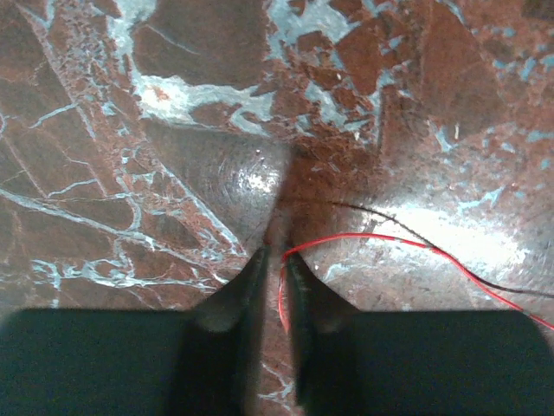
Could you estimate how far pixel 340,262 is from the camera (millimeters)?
I'd say 147 millimeters.
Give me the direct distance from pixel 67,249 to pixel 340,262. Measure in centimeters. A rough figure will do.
Approximately 14 centimeters.
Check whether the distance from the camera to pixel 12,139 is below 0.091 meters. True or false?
False.
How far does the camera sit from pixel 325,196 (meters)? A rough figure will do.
Somewhere near 0.13 meters.
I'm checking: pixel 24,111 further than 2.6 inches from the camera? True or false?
True.
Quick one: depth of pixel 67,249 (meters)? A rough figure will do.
It's 0.18 meters away.
